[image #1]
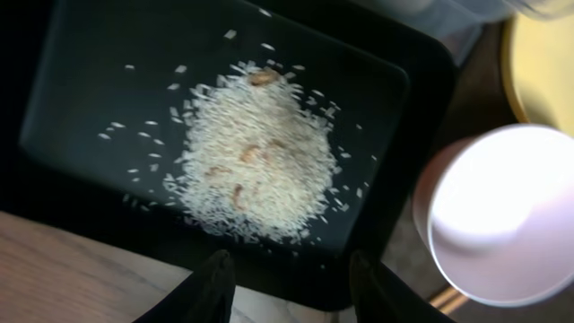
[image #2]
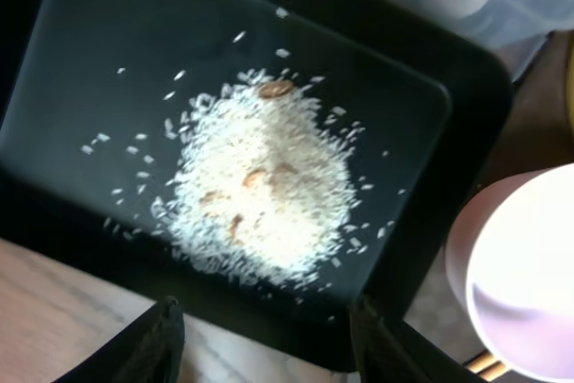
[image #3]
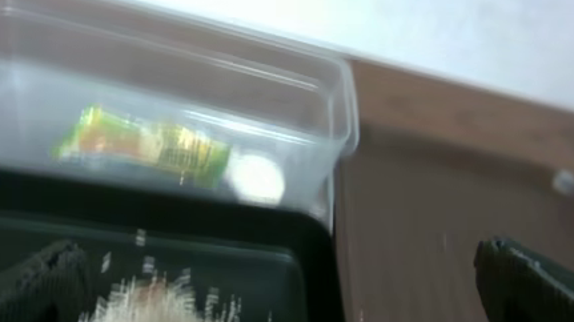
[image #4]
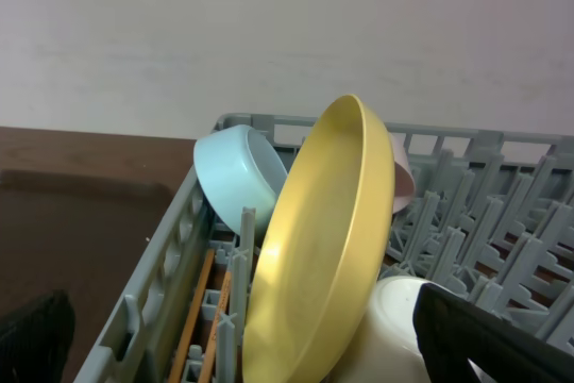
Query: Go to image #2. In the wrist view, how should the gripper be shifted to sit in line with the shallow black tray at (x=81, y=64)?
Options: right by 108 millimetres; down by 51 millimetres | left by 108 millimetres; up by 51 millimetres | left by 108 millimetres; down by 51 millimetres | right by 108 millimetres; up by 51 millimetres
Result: left by 108 millimetres; up by 51 millimetres
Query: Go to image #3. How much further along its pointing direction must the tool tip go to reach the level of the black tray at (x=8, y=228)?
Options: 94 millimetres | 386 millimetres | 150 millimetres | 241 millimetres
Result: 150 millimetres
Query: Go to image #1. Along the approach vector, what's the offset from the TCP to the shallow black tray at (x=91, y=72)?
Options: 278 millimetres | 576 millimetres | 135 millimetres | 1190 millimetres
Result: 135 millimetres
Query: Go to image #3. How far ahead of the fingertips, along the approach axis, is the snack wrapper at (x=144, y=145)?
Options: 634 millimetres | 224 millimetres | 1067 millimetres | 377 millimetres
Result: 224 millimetres
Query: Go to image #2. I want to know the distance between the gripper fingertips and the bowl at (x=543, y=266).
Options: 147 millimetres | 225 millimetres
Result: 225 millimetres
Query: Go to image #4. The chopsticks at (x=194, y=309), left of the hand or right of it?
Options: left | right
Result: left
